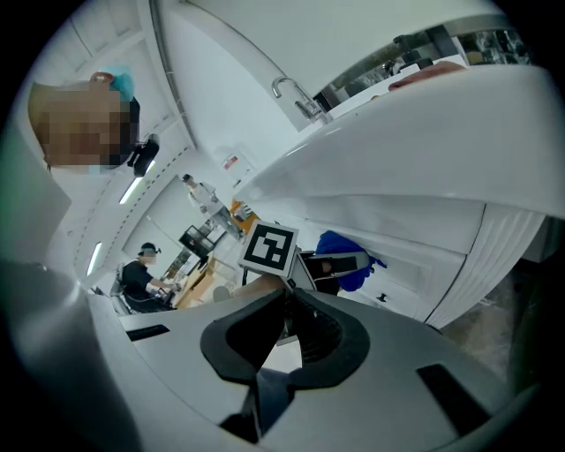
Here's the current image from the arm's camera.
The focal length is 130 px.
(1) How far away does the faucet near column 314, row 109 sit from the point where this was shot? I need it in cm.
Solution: 41.9 centimeters
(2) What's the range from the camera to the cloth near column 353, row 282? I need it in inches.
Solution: 7.7 inches
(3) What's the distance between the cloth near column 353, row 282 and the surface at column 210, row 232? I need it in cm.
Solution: 470.0 centimeters
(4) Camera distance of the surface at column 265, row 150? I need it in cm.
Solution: 113.2 centimeters
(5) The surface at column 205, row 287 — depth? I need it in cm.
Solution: 137.3 centimeters
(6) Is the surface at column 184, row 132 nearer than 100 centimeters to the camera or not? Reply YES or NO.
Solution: NO
